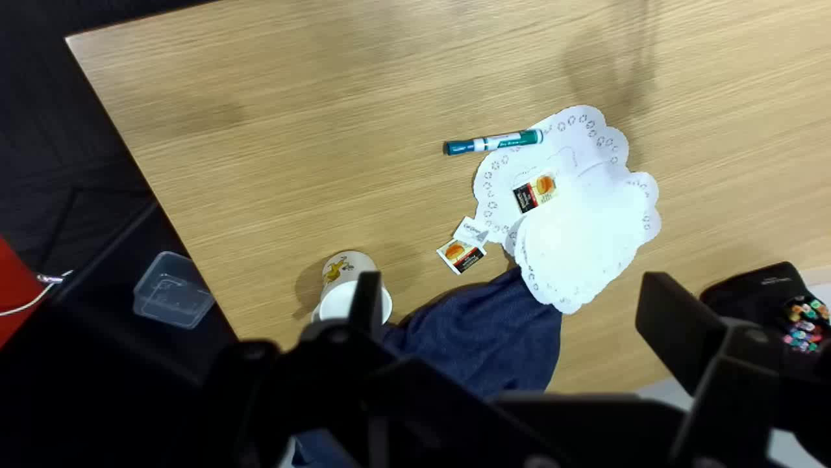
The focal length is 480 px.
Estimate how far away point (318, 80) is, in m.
0.55
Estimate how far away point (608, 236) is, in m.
0.76
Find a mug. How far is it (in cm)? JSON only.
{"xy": [345, 269], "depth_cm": 61.3}
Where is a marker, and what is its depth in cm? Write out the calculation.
Pixel: (494, 142)
Edge pixels: (442, 150), (544, 135)
Apparent size = sqrt((544 - 442)**2 + (150 - 135)**2) = 103 px
Actual size ~ 13.6 cm
Depth = focal length * actual size / apparent size = 480 * 13.6 / 103 = 63.4 cm
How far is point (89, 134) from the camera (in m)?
1.15
